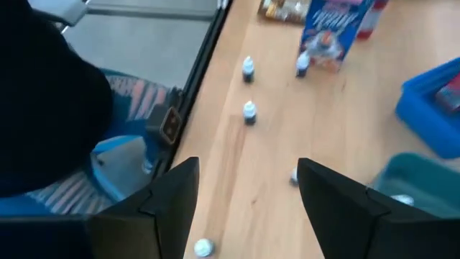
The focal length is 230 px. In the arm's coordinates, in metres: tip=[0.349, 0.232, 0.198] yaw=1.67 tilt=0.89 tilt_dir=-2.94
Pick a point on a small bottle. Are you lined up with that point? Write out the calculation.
Small bottle: pixel (248, 64)
Spot straight below the gripper: (259, 228)
Error right in the picture ≈ -0.001 m
Error up in the picture ≈ 0.234 m
Picture right, in the arm's axes = (cos(yaw), sin(yaw)) = (cos(1.67), sin(1.67)) = (-0.099, 0.995)
Picture up, in the arm's axes = (-sin(yaw), cos(yaw)) = (-0.995, -0.099)
Move = error right × picture right + error up × picture up = -0.001 × (-0.099, 0.995) + 0.234 × (-0.995, -0.099) = (-0.233, -0.024) m
New position = tip + move = (0.349, 0.232) + (-0.233, -0.024) = (0.116, 0.208) m
Length of the move = √((-0.233)² + (-0.024)²) = 0.234 m
Lined up (within 0.02 m)? 0.234 ≥ 0.02, so no
